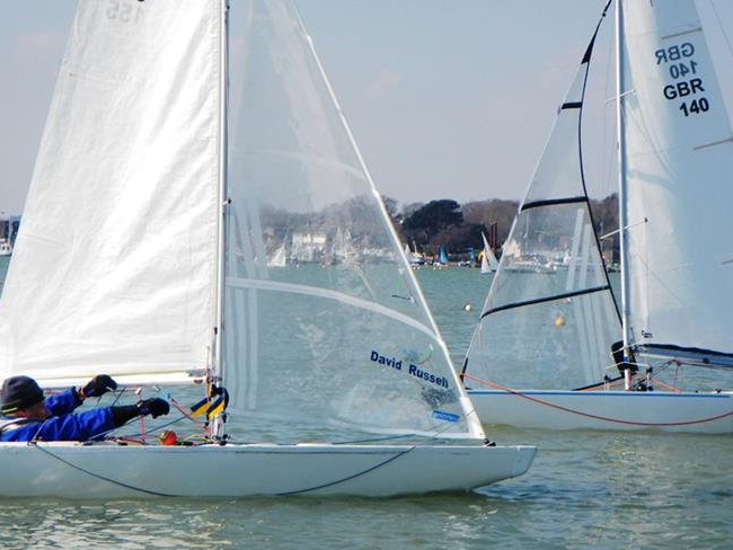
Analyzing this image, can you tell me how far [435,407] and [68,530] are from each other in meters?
2.80

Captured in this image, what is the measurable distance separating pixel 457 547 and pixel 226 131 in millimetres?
3429

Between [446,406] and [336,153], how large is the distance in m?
2.08

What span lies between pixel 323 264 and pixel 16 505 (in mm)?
2908

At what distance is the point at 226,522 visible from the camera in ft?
30.3

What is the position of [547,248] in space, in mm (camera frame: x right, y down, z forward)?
(2166, -317, 15193)

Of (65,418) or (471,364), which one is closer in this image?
(65,418)

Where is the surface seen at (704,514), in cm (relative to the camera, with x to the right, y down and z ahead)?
(278, 197, 1042)

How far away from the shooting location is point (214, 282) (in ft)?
31.1

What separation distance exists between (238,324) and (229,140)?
137 cm

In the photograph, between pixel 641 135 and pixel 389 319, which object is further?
pixel 641 135

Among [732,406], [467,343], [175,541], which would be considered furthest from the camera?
[467,343]

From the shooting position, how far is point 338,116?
9.59 meters

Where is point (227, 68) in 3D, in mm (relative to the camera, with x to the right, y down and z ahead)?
(-1016, -1509, 9312)

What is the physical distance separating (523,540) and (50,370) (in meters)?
3.75

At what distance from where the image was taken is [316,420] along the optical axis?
961 centimetres

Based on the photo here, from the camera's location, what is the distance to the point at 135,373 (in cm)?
953

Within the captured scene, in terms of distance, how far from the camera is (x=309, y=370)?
9.60m

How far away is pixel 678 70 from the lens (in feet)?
49.6

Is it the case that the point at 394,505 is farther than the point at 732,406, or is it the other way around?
the point at 732,406

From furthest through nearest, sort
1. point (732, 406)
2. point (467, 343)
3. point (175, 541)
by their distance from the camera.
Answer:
point (467, 343) > point (732, 406) > point (175, 541)

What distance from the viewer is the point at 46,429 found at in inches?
371

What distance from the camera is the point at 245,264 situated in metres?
9.53
